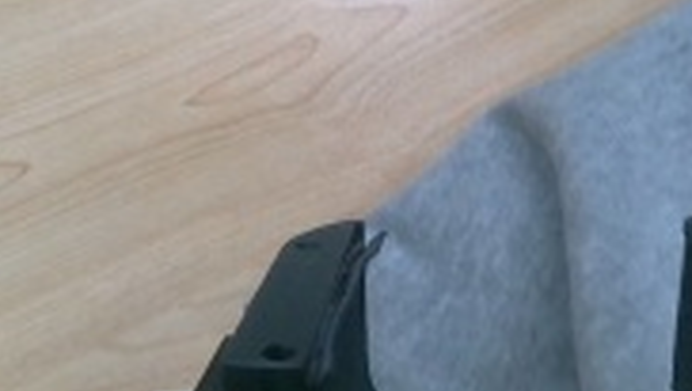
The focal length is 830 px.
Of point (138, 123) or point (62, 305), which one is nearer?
point (62, 305)

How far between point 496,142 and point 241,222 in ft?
0.187

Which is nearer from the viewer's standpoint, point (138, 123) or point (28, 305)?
point (28, 305)

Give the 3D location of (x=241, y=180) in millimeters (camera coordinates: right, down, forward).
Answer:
(-23, -3, 187)

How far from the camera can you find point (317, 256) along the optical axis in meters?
0.094

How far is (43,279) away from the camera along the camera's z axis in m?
0.174

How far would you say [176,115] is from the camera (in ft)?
0.651

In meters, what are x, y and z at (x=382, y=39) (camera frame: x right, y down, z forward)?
(0.010, -0.039, 0.211)

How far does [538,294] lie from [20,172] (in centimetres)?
11.6

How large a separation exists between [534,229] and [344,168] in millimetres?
49

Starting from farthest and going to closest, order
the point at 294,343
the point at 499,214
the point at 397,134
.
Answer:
the point at 397,134
the point at 499,214
the point at 294,343

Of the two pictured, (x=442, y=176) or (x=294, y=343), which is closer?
(x=294, y=343)

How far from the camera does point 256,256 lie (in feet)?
0.578

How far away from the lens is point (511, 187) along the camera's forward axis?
0.544 feet

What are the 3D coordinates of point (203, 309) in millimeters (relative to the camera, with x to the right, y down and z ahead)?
(-28, 23, 169)

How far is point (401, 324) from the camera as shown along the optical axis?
15.4cm

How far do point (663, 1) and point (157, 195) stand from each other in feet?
0.464

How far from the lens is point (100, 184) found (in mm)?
188

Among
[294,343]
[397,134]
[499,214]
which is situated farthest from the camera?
[397,134]

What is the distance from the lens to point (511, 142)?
173mm

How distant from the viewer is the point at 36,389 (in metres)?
0.160

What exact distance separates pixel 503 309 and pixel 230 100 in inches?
3.37
